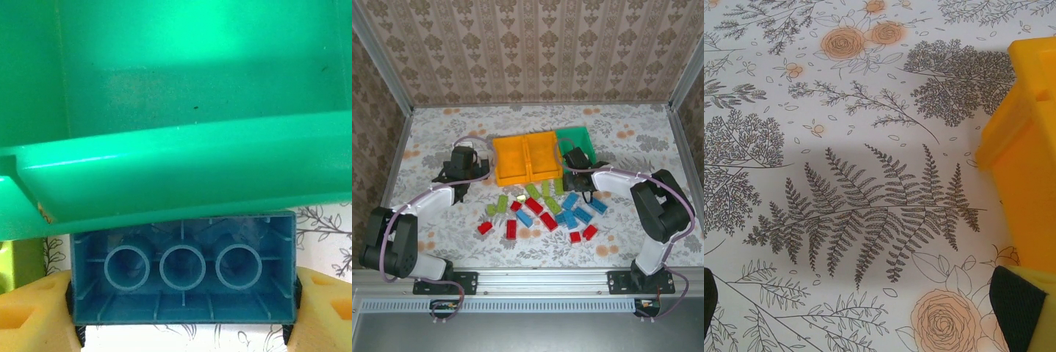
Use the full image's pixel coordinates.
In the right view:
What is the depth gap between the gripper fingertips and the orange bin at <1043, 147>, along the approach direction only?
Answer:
Roughly 6.4 centimetres
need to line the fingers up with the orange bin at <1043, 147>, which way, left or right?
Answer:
Right
